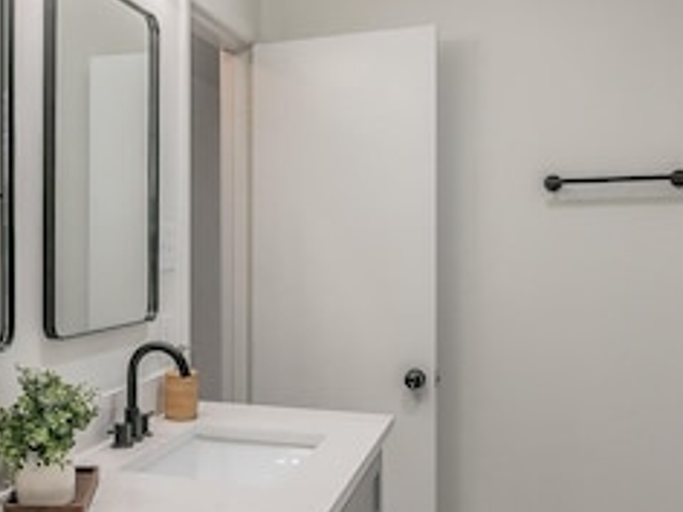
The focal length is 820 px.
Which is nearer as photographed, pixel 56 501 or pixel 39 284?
pixel 56 501

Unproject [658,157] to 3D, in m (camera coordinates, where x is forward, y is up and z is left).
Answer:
(2.68, 0.29, -0.90)

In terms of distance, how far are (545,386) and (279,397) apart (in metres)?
0.83

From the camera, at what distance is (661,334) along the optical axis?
106 inches

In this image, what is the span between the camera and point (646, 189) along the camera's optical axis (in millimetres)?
2685

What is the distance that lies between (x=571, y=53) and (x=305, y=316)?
3.80ft

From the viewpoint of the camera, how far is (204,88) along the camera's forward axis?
3282 mm

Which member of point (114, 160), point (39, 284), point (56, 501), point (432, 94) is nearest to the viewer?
point (56, 501)

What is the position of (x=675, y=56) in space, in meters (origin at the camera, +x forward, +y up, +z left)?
(2.68, 0.59, -0.94)

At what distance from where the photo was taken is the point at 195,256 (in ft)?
10.7

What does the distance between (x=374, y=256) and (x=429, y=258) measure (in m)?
0.17

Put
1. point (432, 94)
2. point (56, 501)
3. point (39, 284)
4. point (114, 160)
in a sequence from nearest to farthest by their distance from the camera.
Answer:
point (56, 501) → point (39, 284) → point (114, 160) → point (432, 94)

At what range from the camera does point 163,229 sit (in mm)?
2084

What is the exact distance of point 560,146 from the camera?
8.97 ft

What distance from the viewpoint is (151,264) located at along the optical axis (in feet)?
6.48

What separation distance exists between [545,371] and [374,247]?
65 centimetres

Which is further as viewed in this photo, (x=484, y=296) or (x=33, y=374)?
(x=484, y=296)

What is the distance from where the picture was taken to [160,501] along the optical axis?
4.28ft

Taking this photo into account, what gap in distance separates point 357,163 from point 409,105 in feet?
0.78

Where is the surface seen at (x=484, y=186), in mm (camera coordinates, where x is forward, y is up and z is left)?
(2784, 224, -427)

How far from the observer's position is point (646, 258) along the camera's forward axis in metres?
2.70

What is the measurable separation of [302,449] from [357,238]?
1006 millimetres

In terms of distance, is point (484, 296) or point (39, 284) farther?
point (484, 296)
